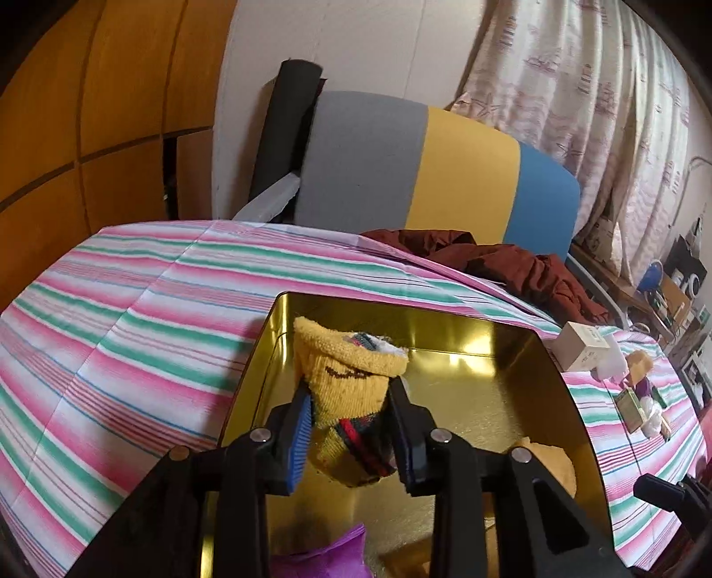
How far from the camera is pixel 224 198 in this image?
46.35 inches

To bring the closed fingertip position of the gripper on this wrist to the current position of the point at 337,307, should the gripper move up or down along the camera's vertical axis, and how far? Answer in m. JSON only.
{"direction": "up", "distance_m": 0.038}

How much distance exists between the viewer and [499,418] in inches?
8.86

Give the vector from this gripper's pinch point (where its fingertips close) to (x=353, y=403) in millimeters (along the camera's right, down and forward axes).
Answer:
(2, 0, -32)

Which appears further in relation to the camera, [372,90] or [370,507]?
[372,90]

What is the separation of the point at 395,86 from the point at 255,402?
1204 mm

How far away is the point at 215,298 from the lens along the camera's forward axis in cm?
29.5

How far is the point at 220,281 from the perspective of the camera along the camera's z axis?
0.32 m

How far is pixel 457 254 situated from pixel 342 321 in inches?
14.13

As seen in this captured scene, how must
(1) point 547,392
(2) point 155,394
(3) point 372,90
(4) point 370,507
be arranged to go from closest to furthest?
(4) point 370,507, (2) point 155,394, (1) point 547,392, (3) point 372,90

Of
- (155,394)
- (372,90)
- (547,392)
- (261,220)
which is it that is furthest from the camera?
(372,90)

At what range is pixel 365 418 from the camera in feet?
0.32

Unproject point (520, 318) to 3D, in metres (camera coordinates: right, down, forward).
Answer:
(0.268, 0.011, 0.368)

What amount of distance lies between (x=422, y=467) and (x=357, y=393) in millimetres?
40

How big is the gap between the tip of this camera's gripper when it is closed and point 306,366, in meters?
0.03

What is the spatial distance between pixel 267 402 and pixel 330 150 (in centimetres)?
84.6

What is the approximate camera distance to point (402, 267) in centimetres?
40.6

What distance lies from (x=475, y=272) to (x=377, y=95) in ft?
2.44

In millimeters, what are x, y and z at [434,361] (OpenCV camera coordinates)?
(88, 52, 271)

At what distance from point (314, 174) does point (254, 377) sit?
2.702ft

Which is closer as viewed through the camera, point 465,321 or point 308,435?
point 308,435

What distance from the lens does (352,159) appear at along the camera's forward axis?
2.639ft

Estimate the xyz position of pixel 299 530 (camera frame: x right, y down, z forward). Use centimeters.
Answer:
(-3.3, 14.4, 13.4)

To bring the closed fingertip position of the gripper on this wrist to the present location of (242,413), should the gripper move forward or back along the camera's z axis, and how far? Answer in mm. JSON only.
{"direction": "forward", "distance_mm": 31}

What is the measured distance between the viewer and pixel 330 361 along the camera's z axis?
10.5 centimetres

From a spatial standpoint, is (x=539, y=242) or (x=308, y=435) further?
(x=539, y=242)

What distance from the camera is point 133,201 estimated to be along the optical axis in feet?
1.99
